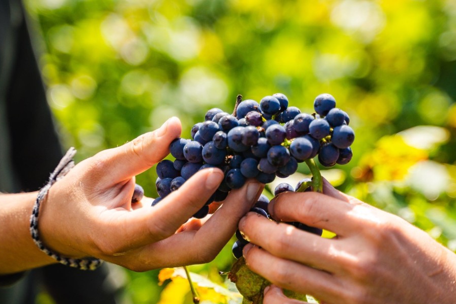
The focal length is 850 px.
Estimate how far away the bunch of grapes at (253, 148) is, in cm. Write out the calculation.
Edges: (155, 184), (346, 113)
True span ≈ 12.7 cm
Span in the image = sqrt((346 - 155)^2 + (184 - 113)^2) = 204 px
Depth = focal length * true span / span in the image = 850 * 12.7 / 204 = 52.9 cm
